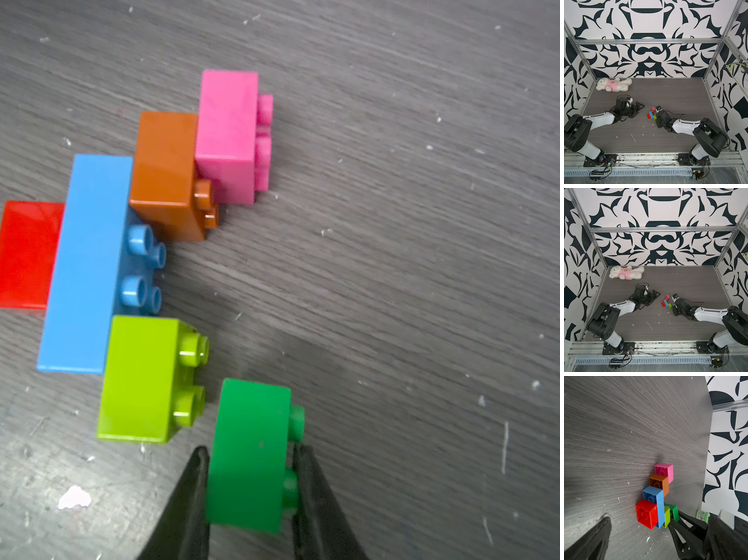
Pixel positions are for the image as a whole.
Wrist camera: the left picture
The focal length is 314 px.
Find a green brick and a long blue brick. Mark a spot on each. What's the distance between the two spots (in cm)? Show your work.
Green brick: at (251, 421), depth ≈ 7.9 cm
Long blue brick: at (87, 262), depth ≈ 8.9 cm
Gap in the image plane ≈ 6.0 cm
Depth gap = 8.9 − 7.9 = 1.0 cm
Distance = √(gap in the image plane² + depth gap²) = √(6.0² + 1.0²) = 6.1 cm
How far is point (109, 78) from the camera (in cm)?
14.1
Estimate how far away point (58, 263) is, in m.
0.089
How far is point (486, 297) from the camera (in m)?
0.120
